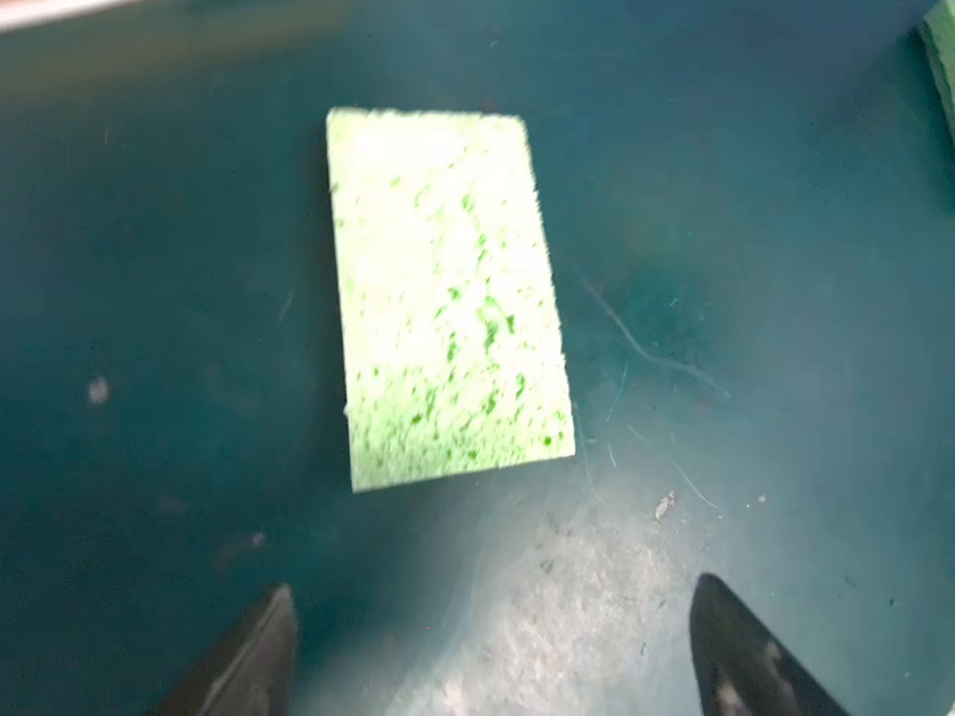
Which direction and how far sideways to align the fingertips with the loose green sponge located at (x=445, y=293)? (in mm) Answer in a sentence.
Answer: To be in line with the loose green sponge located at (x=445, y=293), the fingertips should slide 14 millimeters to the left.
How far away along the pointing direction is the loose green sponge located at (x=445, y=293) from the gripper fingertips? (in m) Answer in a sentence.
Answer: The loose green sponge located at (x=445, y=293) lies ahead of the gripper tips, along the gripper axis, by 0.089 meters.
